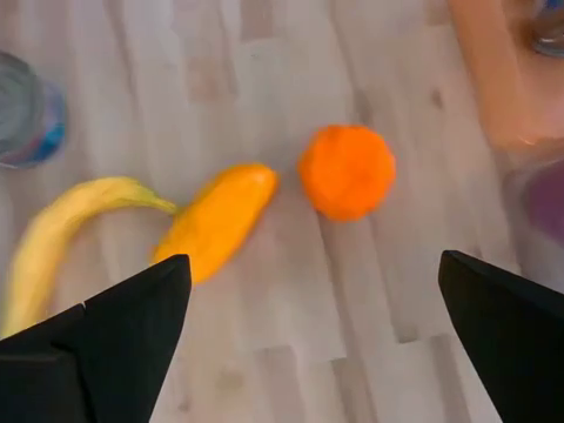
Explaining to a person looking back at the camera: is the orange located at [346, 165] on their right or left relative to the yellow banana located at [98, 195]?
left
Suppose the yellow banana is centered in the frame; which way should the camera turn to center the orange located at [346, 165] instead, right or left?
right
